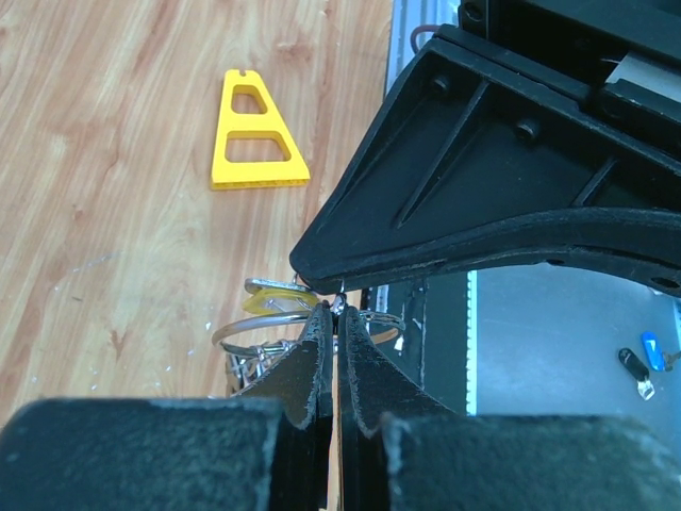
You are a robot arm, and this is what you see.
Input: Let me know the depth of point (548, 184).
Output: 0.127 metres.
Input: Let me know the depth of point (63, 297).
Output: 0.357 metres.
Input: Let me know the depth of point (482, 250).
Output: 0.134 metres.
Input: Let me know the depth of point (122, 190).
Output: 0.400 metres.
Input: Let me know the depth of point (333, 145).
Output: 0.500 metres.
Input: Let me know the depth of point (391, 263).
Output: 0.139 metres.
